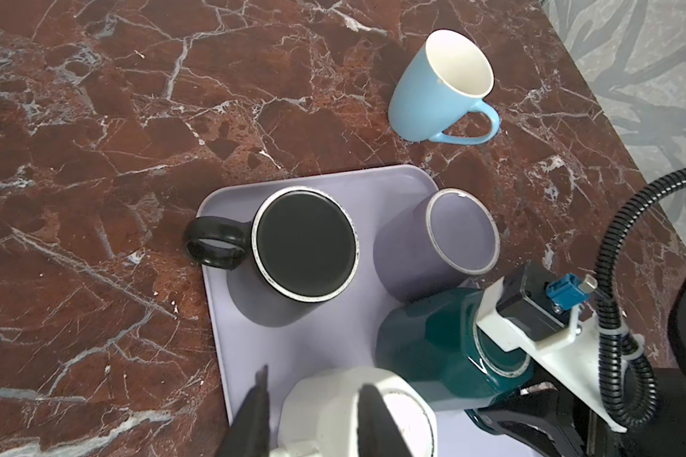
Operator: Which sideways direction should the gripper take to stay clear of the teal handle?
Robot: left
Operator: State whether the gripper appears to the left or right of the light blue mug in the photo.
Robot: left
